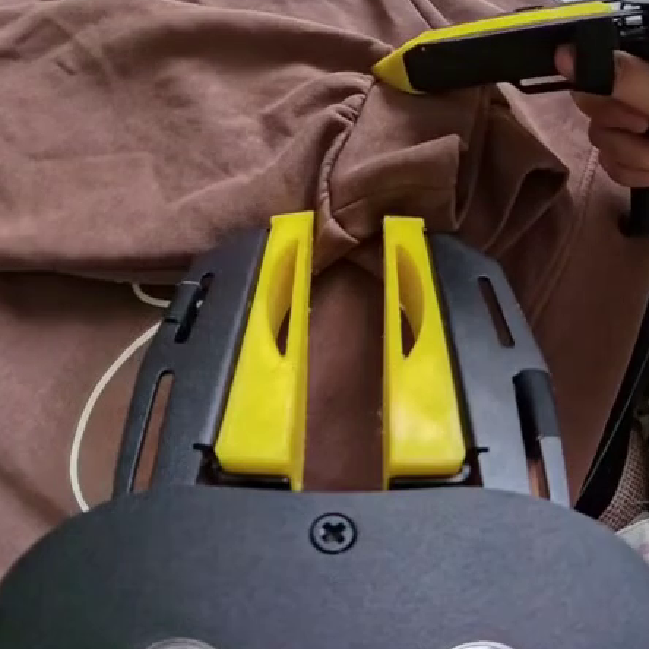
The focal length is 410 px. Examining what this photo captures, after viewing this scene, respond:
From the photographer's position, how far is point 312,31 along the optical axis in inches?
11.12

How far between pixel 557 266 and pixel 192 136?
287 mm

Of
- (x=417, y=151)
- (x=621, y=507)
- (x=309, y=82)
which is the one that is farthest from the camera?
(x=621, y=507)

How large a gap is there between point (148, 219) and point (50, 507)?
0.672 feet

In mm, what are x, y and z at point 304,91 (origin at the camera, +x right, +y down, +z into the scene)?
(-16, -173, 275)

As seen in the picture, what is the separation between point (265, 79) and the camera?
28.8 cm

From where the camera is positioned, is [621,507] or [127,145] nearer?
[127,145]

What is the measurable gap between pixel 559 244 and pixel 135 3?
0.429m

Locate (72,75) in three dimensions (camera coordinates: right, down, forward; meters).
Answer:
(-0.233, -0.205, 0.281)

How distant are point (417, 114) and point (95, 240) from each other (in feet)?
0.766

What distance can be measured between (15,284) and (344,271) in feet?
0.800

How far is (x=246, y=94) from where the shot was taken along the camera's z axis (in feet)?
0.933

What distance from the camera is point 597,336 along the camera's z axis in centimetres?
25.6

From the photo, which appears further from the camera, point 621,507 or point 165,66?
point 621,507

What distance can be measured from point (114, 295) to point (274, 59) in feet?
0.740

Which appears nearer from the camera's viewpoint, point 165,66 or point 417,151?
point 417,151

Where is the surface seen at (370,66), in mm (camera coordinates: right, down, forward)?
(37, -206, 286)

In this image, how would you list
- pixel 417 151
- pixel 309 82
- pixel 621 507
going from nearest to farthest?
1. pixel 417 151
2. pixel 309 82
3. pixel 621 507

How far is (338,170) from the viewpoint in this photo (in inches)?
9.52

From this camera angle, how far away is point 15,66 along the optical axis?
0.281m

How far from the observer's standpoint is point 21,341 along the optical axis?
0.251 metres

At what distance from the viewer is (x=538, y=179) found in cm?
25.8

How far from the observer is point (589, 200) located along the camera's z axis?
274 millimetres
